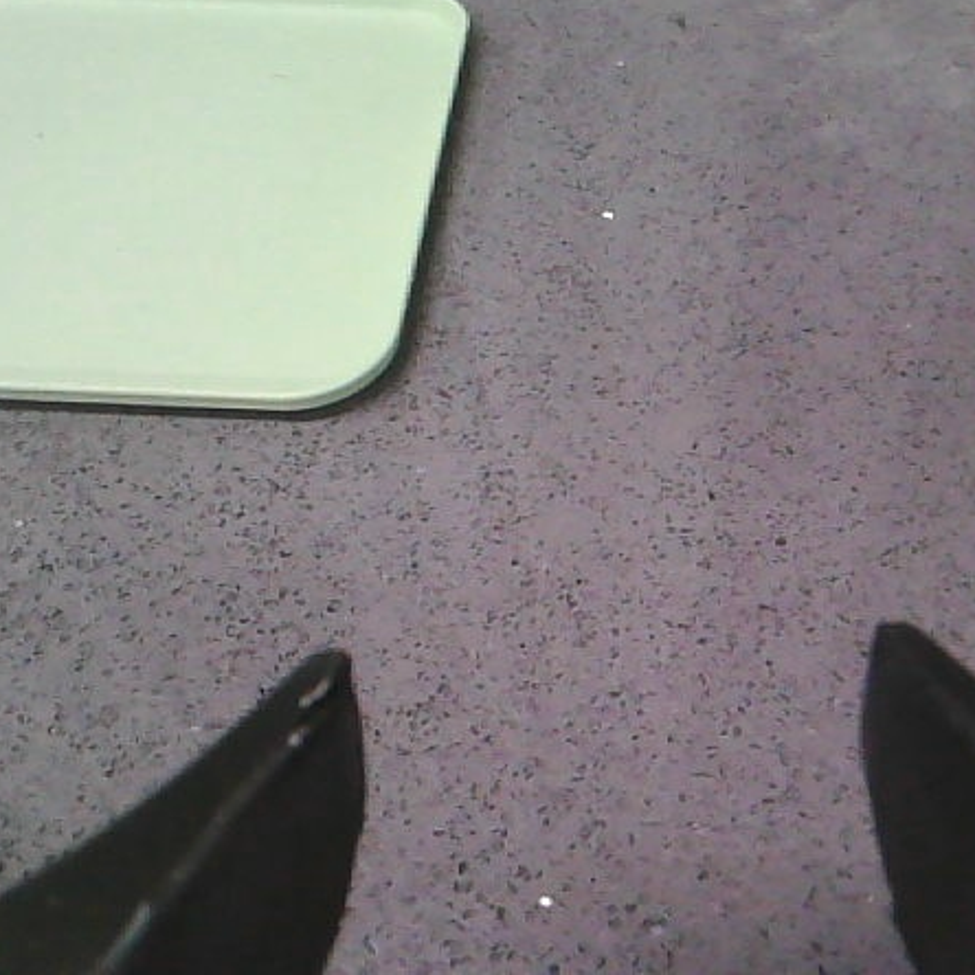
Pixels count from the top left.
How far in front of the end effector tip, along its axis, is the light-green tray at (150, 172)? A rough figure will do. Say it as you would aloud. thirty-five centimetres
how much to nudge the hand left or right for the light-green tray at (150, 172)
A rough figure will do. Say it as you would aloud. left: nineteen centimetres
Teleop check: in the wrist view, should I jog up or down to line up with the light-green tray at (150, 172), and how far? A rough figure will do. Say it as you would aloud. up: one centimetre
